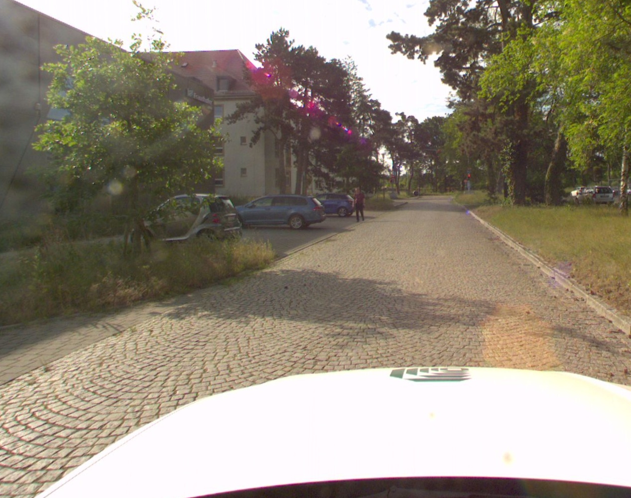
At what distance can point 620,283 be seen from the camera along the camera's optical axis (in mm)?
6039

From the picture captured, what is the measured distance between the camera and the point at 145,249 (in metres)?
11.4

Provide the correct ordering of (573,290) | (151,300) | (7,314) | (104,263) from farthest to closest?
(104,263)
(151,300)
(7,314)
(573,290)

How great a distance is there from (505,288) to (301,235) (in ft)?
39.1

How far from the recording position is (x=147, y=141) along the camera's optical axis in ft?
34.3

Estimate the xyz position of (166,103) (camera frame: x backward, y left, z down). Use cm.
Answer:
(-1091, 305, -311)

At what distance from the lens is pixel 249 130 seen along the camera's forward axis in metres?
54.6

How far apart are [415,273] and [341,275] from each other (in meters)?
1.37

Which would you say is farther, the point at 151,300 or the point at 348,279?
the point at 348,279

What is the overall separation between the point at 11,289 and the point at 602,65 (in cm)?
968

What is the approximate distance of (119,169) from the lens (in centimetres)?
1005

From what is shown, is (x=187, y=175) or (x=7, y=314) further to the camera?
(x=187, y=175)

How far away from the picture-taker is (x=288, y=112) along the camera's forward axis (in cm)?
5571

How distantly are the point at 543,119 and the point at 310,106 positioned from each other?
79.4 ft

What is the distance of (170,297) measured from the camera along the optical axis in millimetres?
8158

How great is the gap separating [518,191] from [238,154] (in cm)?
3664

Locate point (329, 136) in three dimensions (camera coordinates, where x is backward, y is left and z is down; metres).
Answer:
(-53.59, -1.83, -12.32)

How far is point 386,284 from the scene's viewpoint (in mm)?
8006

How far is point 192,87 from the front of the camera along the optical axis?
3904 centimetres

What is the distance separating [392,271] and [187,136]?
5.65 meters

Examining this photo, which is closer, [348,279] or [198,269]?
[348,279]

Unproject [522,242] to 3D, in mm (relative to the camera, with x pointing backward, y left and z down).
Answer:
(-12299, -5621, -122)

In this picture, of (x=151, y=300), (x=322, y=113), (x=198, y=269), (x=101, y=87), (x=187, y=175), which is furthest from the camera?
(x=322, y=113)
